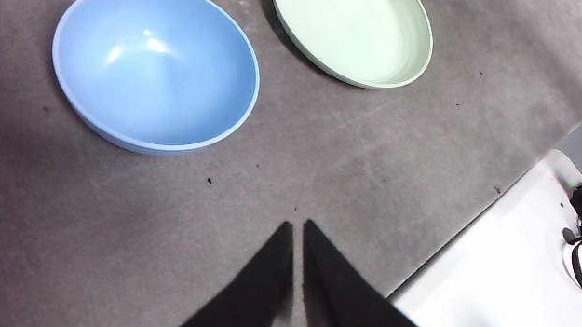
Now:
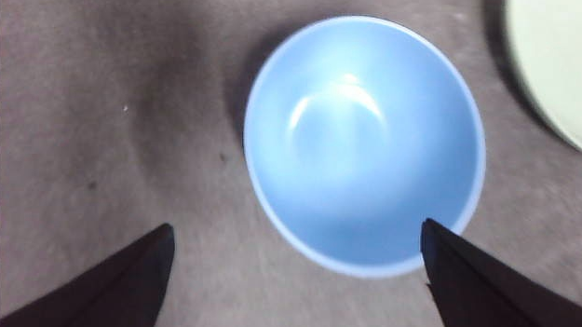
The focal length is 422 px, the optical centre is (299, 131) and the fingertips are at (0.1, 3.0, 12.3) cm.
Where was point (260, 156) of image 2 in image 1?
[75, 81]
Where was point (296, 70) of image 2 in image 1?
[100, 21]
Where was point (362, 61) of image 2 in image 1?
[158, 19]
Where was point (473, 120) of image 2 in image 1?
[249, 54]
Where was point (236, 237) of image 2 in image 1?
[66, 171]
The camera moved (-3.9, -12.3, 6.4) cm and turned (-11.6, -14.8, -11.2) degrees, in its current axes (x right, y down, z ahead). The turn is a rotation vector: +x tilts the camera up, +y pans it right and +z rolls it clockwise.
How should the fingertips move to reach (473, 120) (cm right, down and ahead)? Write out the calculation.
Same point in image 1: (249, 54)
Lens distortion: small
Corrected for the turn = (249, 54) rotated by (11.6, 14.8, 11.2) degrees = (385, -38)
Parallax in y = -38 - 120 = -158 px
Pixels from centre = -38 - 131 = -169 px
Depth = (focal length * move down - pixels from centre * move ahead) / parallax = (422 * (-12.3) - (-169) * 6.4) / (-158) = (-5190.6 - (-1081.6)) / (-158) = -4109 / (-158) = 26.0 cm
Right of the camera = (x - centre x) * depth / focal length = (473 - 299) * 26.0 / 422 = 10.7 cm
Down from the camera = (y - centre y) * depth / focal length = (120 - 131) * 26.0 / 422 = -0.7 cm
From the fingertips = (right, down, depth) - fingertips = (10.7, -0.7, 26.0) - (0.1, 3.0, 12.3) = (10.6, -3.7, 13.7) cm
Would closing now pinch that exact spot? no
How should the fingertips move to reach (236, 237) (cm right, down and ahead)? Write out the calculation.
Same point in image 1: (66, 171)
Lens distortion: small
Corrected for the turn = (66, 171) rotated by (11.6, 14.8, 11.2) degrees = (196, 54)
Parallax in y = 54 - 237 = -183 px
Pixels from centre = 54 - 131 = -77 px
Depth = (focal length * move down - pixels from centre * move ahead) / parallax = (422 * (-12.3) - (-77) * 6.4) / (-183) = (-5190.6 - (-492.8)) / (-183) = -4697.8 / (-183) = 25.7 cm
Right of the camera = (x - centre x) * depth / focal length = (236 - 299) * 25.7 / 422 = -3.8 cm
Down from the camera = (y - centre y) * depth / focal length = (237 - 131) * 25.7 / 422 = 6.5 cm
From the fingertips = (right, down, depth) - fingertips = (-3.8, 6.5, 25.7) - (0.1, 3.0, 12.3) = (-3.9, 3.5, 13.4) cm
Would closing now pinch that exact spot? no
